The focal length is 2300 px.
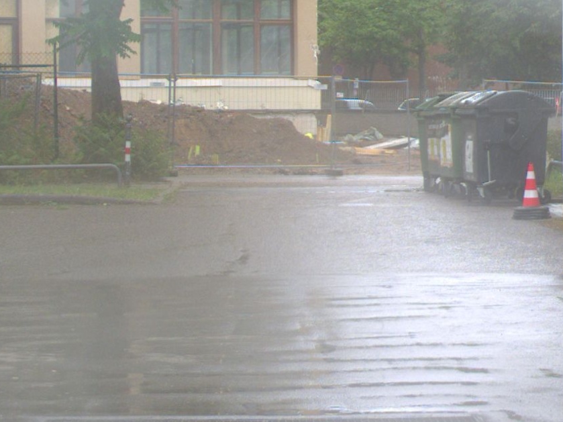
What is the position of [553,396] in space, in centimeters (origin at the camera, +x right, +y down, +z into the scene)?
(143, 96, 1202)

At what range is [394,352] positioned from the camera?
13983 millimetres

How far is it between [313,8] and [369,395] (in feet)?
186

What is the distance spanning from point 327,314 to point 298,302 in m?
0.85

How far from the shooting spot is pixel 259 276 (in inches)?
760

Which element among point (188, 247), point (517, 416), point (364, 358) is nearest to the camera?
point (517, 416)

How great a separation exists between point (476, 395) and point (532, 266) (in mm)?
7352

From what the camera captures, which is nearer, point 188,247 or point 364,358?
point 364,358

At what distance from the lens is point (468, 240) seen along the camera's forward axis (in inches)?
895

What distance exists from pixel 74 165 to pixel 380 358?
2317cm

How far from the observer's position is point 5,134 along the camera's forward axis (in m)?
36.0

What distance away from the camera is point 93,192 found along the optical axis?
97.3 feet

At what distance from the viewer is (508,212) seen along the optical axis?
88.3ft

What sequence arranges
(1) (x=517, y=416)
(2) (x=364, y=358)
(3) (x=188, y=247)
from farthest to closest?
(3) (x=188, y=247)
(2) (x=364, y=358)
(1) (x=517, y=416)

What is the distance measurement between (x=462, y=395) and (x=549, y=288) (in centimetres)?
561

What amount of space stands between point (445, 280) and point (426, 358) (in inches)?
177

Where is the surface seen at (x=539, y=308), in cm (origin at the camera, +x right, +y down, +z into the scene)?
(183, 69, 1630)

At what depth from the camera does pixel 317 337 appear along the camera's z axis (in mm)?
14892

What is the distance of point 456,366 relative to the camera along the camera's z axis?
1339 cm

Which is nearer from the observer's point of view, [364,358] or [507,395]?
[507,395]

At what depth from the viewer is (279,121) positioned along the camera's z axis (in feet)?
186

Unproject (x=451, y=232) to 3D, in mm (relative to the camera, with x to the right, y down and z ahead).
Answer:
(1763, 218, 23731)

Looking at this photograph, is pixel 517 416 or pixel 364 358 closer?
pixel 517 416
